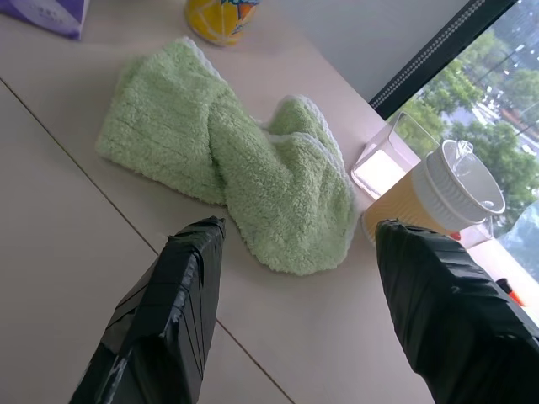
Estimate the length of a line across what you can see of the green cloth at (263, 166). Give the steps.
Real size ~ 21.3 cm
Edges: (123, 73), (355, 227)
Apparent size = sqrt((355 - 123)**2 + (227 - 73)**2) = 278 px
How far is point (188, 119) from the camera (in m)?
0.22
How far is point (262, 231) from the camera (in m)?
0.22
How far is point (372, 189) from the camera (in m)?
0.35
